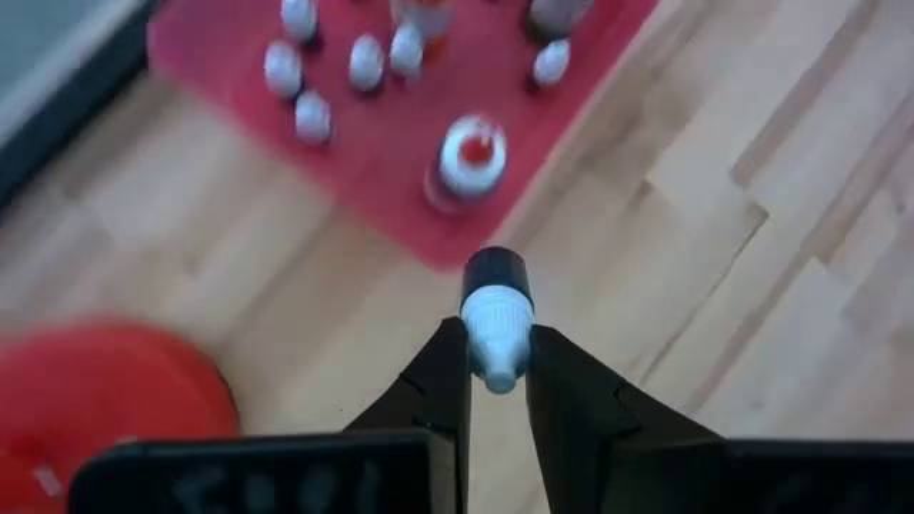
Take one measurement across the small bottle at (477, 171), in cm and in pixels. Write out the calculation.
Physical size ~ 3.0 cm
Edge pixels: (438, 152), (499, 182)
Size in the image = sqrt((499 - 438)**2 + (182 - 152)**2) = 68 px
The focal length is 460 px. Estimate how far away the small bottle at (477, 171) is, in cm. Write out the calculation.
Distance = focal length * physical size / size in the image = 460 * 3.0 / 68 = 20.3 cm
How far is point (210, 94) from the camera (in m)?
0.27
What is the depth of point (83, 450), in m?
0.23
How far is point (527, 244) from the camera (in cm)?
29.9
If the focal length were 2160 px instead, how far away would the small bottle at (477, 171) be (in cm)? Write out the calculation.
Distance = focal length * physical size / size in the image = 2160 * 3.0 / 68 = 95.3 cm
